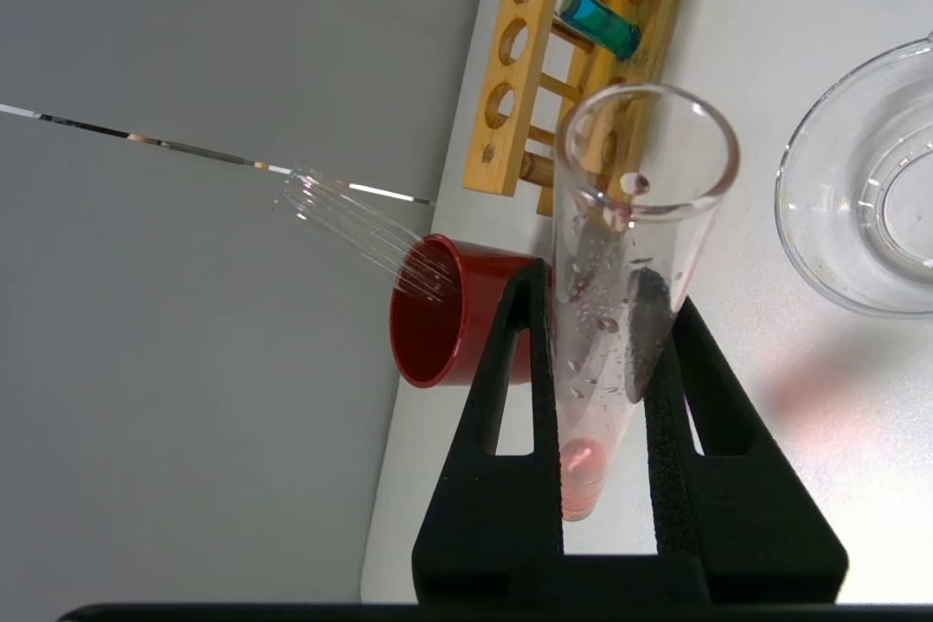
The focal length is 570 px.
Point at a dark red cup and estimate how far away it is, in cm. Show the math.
Location: (439, 329)
Edge pixels: (408, 381), (475, 245)
Apparent span = sqrt((475 - 408)**2 + (381 - 245)**2) = 152 px
Real span ~ 8.3 cm
Distance = focal length * real span / apparent span = 570 * 8.3 / 152 = 31.1 cm
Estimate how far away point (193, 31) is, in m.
0.36
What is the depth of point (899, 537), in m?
0.20
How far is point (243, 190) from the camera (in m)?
0.40
